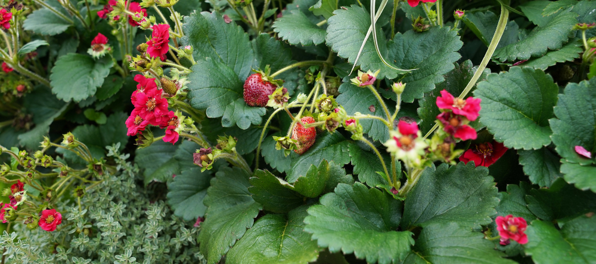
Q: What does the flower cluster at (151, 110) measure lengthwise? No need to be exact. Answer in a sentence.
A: It comes to about 2 in.
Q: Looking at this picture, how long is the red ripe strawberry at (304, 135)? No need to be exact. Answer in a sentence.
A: It's 1 in long.
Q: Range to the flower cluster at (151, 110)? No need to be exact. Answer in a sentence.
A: Its depth is about 11 in.
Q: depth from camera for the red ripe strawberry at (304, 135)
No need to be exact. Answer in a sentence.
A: It's about 12 in away.
